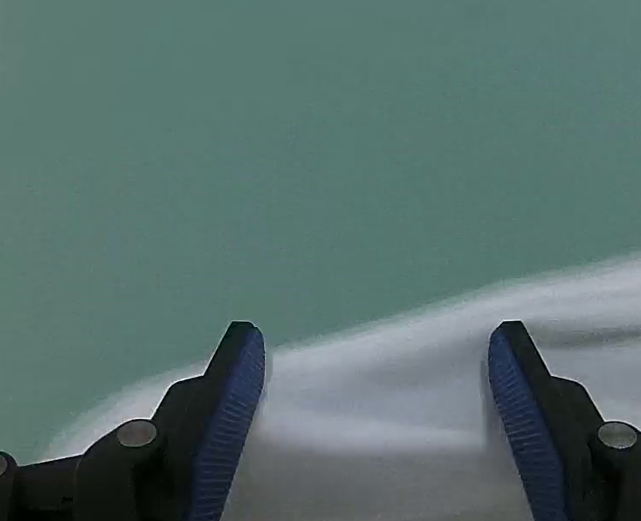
the green sheet at (x=383, y=45) distance from lens - 7.9 in.
depth to the point at (x=549, y=21) - 7.5 in.
the point at (x=112, y=119) vs the point at (x=287, y=199) nearer - The point at (x=287, y=199).
